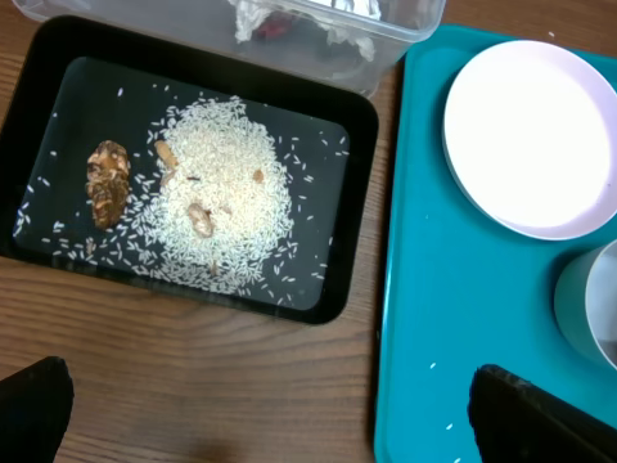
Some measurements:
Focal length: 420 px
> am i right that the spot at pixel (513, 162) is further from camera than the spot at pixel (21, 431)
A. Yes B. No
A. Yes
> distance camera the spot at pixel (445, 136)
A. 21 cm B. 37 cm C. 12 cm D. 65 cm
B. 37 cm
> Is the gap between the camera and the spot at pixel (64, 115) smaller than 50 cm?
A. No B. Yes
B. Yes
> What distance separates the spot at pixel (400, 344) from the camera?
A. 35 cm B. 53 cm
A. 35 cm
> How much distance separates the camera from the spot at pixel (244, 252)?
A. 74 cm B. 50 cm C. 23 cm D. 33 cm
D. 33 cm
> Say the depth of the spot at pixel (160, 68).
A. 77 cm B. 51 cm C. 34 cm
C. 34 cm
